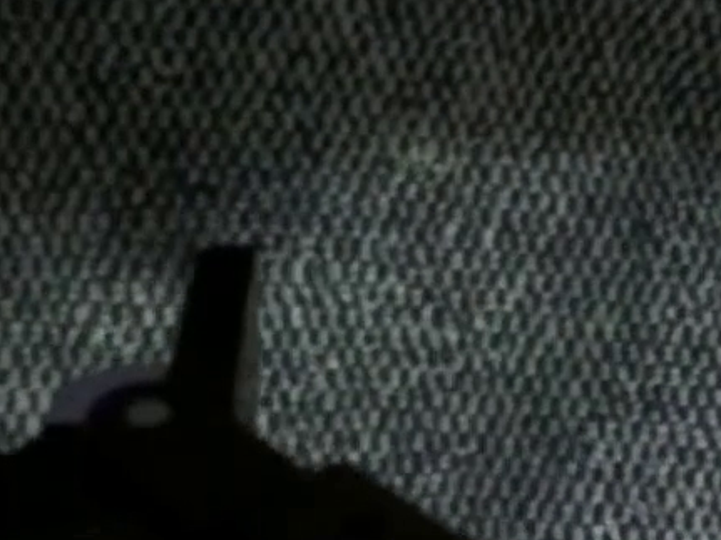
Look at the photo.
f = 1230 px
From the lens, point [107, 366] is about eighteen centimetres away.
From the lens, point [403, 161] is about nineteen centimetres away.
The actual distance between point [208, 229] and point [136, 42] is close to three centimetres.
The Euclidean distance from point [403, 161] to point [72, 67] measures five centimetres.
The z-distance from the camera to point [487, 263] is twenty centimetres.
